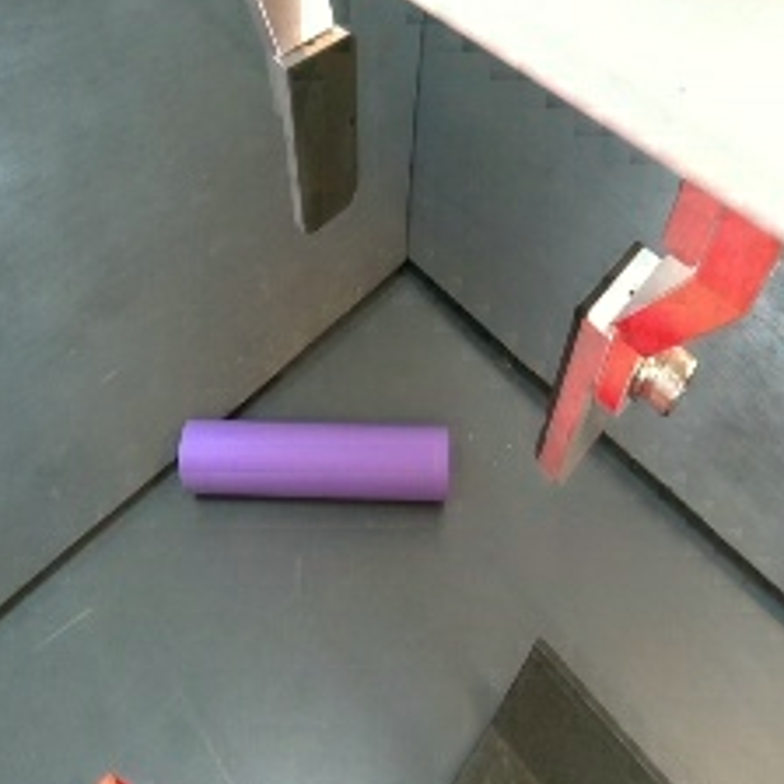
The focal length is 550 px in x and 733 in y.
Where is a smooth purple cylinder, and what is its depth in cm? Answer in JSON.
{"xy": [229, 460], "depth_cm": 30.4}
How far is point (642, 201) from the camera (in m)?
0.328
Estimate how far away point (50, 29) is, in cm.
28.5
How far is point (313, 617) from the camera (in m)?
0.292
